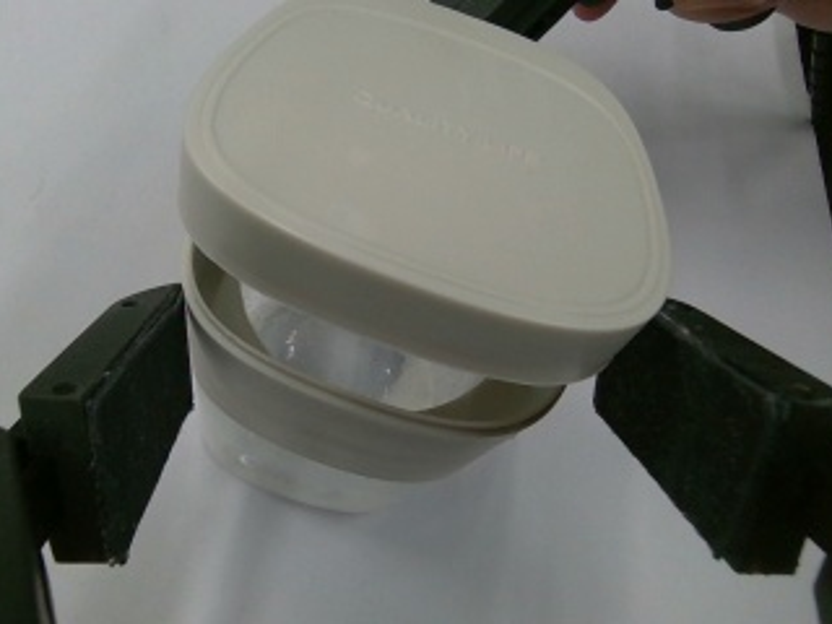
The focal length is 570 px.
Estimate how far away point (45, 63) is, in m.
0.240
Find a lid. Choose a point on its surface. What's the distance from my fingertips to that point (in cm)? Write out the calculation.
Where the fingertips would meet: at (388, 322), depth ~ 11.2 cm
Lid: at (419, 193), depth ~ 7.5 cm
Forward = object depth - fingertip depth = 7.5 - 11.2 = -3.7 cm
Right of the fingertips ~ 0.1 cm
Down from the fingertips ~ -1.8 cm
Straight-line distance = sqrt(forward**2 + right**2 + down**2) = sqrt((-3.7)**2 + 0.1**2 + (-1.8)**2) = 4.1 cm
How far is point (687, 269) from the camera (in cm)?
24.9
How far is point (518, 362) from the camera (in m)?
0.071
